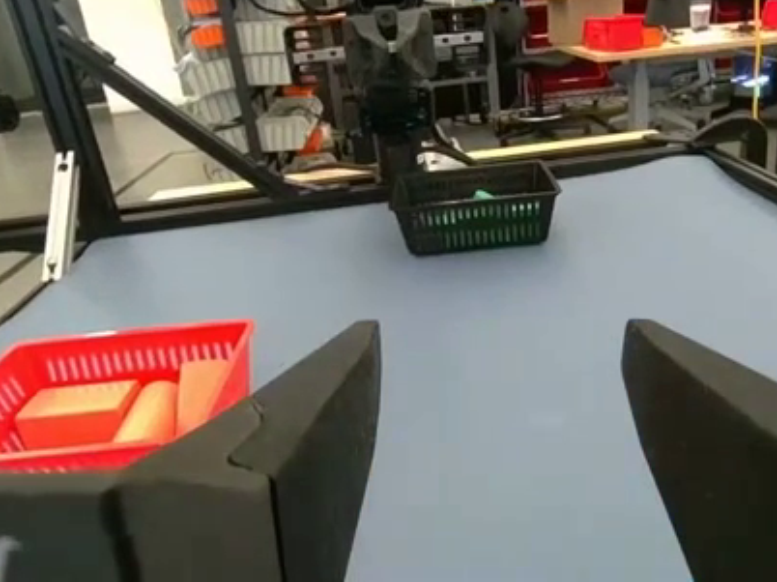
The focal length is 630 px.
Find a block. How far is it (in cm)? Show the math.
Location: (72, 416)
Edge pixels: (15, 421), (127, 410)
Size in pixels = sqrt((127 - 15)^2 + (421 - 410)^2) = 113 px
True size ≈ 6.3 cm
Distance from the camera = focal length * true size / size in pixels = 630 * 6.3 / 113 = 35.1 cm
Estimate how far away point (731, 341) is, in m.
0.393
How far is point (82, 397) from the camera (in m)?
0.348
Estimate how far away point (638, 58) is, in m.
2.338
